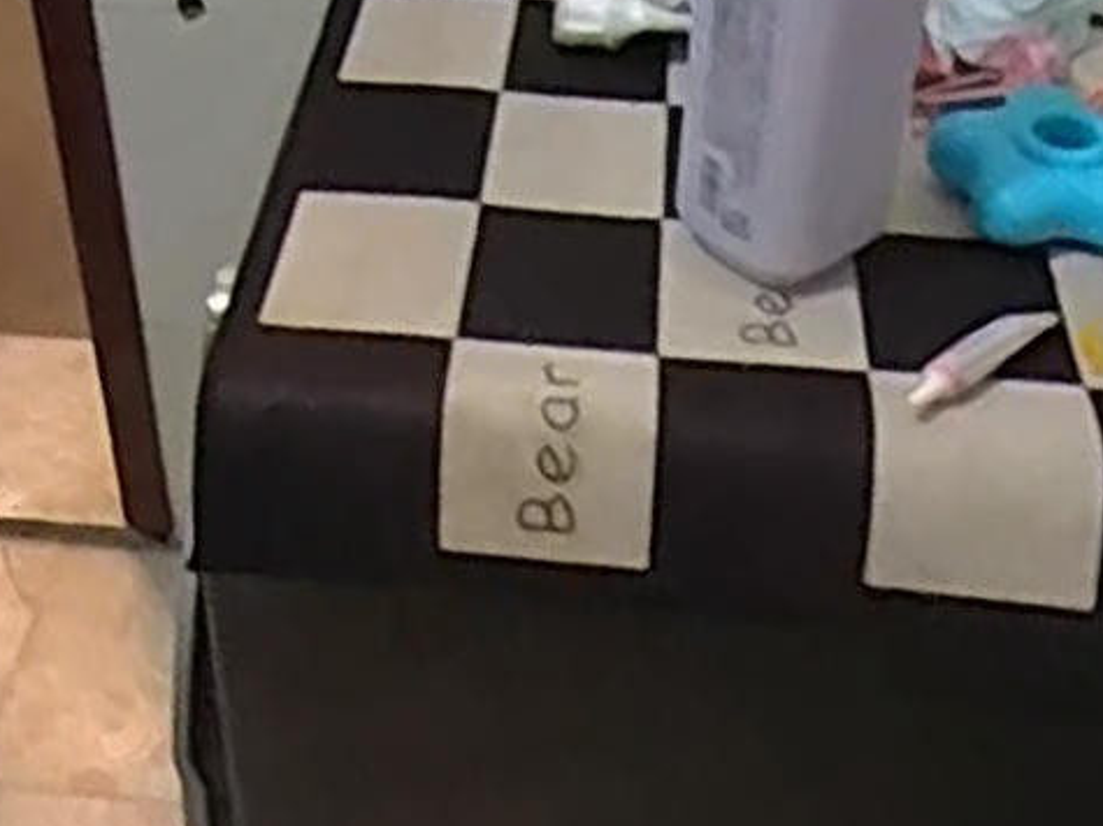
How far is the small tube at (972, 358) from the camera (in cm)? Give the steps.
Opposite edges: (913, 414), (1052, 311)
Real size ≈ 6.6 cm
Size in the image = √((1052 - 913)² + (414 - 311)²) = 173 px
Focal length ≈ 1720 px
Distance from the camera = focal length · real size / size in the image = 1720 · 6.6 / 173 = 65.6 cm
